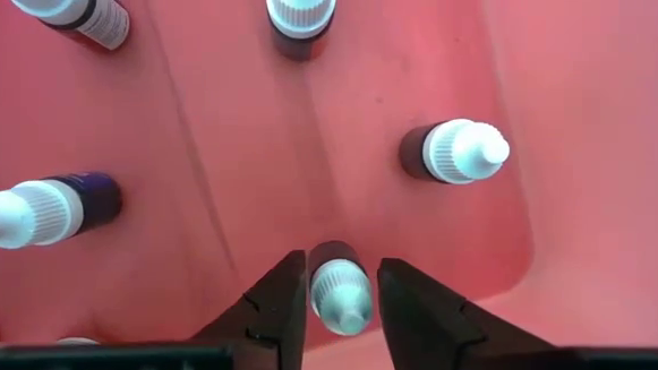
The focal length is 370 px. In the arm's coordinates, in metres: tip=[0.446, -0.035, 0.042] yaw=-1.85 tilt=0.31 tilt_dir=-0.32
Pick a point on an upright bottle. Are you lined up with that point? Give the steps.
Upright bottle: pixel (341, 294)
Spot straight below the gripper: (347, 268)
Error right in the picture: about -0.004 m
Error up in the picture: about -0.001 m
Picture right, in the arm's axes = (cos(yaw), sin(yaw)) = (cos(-1.85), sin(-1.85)) = (-0.276, -0.961)
Picture up, in the arm's axes = (-sin(yaw), cos(yaw)) = (0.961, -0.276)
Move = error right * picture right + error up * picture up = -0.004 * (-0.276, -0.961) + (-0.001) * (0.961, -0.276) = (0.000, 0.004) m
Target = tip + move = (0.446, -0.035) + (0.000, 0.004) = (0.446, -0.031) m
Length of the move = sqrt(0.000^2 + 0.004^2) = 0.004 m
Lined up (within 0.02 m)? 0.004 < 0.02, so yes
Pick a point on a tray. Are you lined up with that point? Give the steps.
Tray: pixel (582, 134)
Spot straight below the gripper: (347, 268)
Error right in the picture: about 0.089 m
Error up in the picture: about 0.044 m
Picture right, in the arm's axes = (cos(yaw), sin(yaw)) = (cos(-1.85), sin(-1.85)) = (-0.276, -0.961)
Picture up, in the arm's axes = (-sin(yaw), cos(yaw)) = (0.961, -0.276)
Move = error right * picture right + error up * picture up = 0.089 * (-0.276, -0.961) + 0.044 * (0.961, -0.276) = (0.018, -0.098) m
Target = tip + move = (0.446, -0.035) + (0.018, -0.098) = (0.464, -0.133) m
Length of the move = sqrt(0.018^2 + (-0.098)^2) = 0.100 m
Lined up (within 0.02 m)? 0.100 >= 0.02, so no
